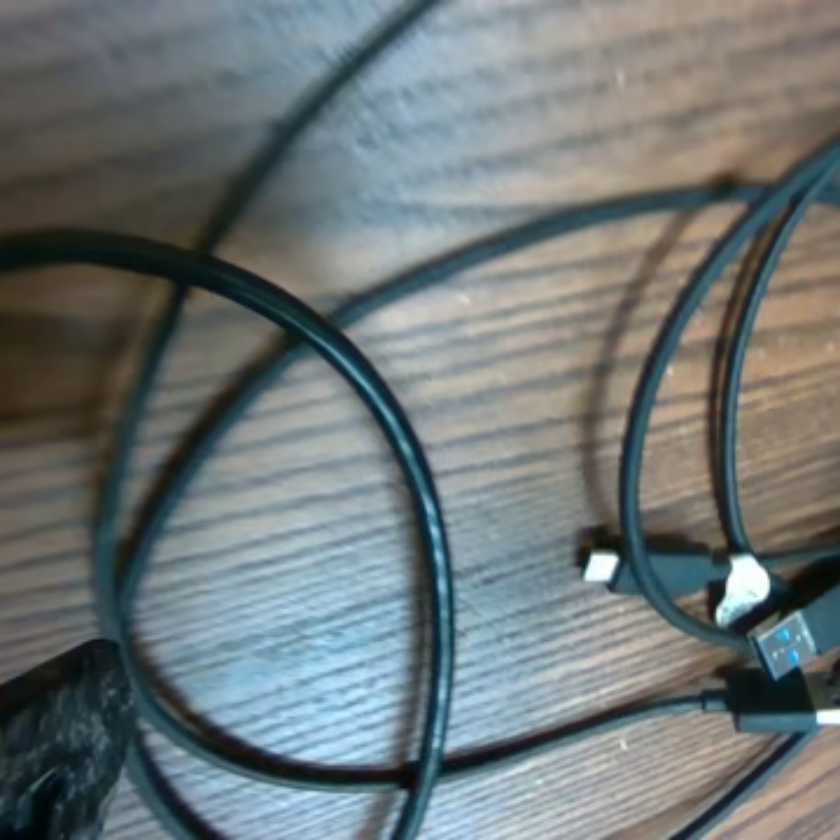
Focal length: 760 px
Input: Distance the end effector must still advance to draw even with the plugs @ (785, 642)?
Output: 63 mm.
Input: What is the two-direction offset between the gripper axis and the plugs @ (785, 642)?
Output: 64 mm right / 50 mm down.
